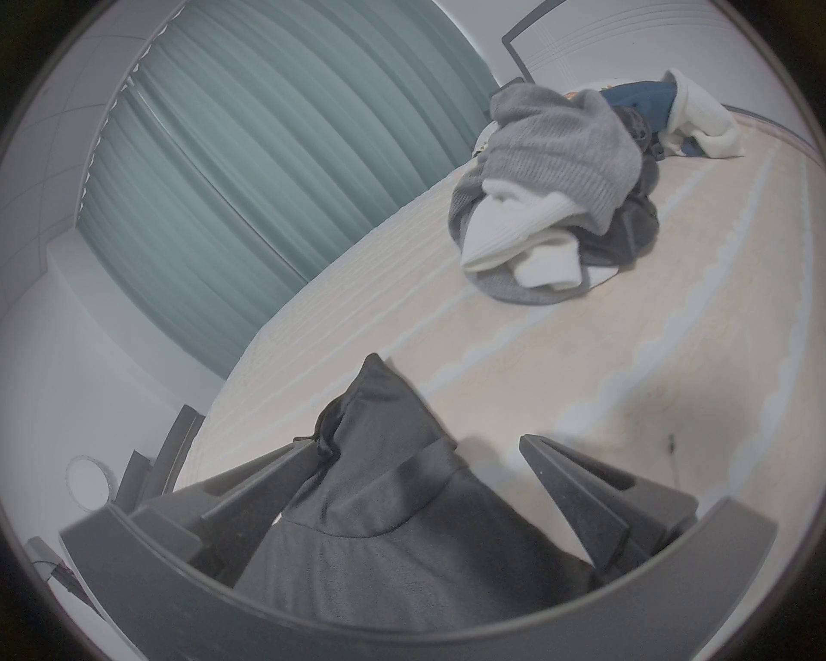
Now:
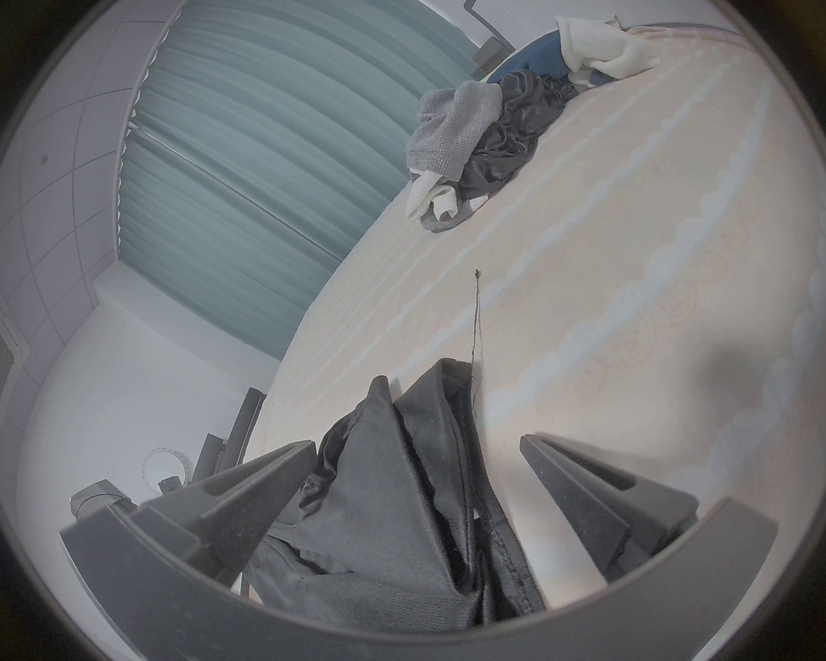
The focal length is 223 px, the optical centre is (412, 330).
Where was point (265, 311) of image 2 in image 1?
[214, 322]
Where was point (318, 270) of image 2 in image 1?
[282, 289]
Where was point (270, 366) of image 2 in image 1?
[212, 383]
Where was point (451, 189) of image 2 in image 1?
[572, 240]
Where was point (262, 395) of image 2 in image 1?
[198, 415]
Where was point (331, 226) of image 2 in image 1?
[306, 243]
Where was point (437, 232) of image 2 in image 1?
[509, 303]
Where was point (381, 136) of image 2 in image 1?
[381, 157]
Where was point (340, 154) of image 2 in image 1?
[333, 166]
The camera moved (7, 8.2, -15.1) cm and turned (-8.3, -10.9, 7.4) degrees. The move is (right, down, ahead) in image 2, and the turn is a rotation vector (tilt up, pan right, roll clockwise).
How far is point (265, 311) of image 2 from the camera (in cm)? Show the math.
In image 1: (214, 322)
Lens distortion: too large to triangulate
Depth by eye ~ 195.0 cm
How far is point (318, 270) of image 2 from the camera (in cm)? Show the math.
In image 1: (282, 289)
Lens distortion: too large to triangulate
Depth by eye ~ 170.5 cm
